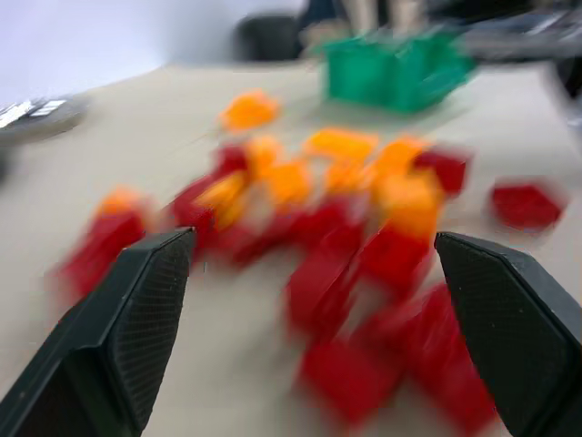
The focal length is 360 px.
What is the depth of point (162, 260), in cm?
7.8
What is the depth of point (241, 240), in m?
0.224
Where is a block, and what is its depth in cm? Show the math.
Pixel: (358, 146)
Edge pixels: (309, 138), (372, 151)
Apparent size = √((372 - 309)² + (151 - 138)²) = 64 px
Actual size ≈ 6.4 cm
Depth = focal length · actual size / apparent size = 360 · 6.4 / 64 = 36.0 cm
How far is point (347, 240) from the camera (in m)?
0.192
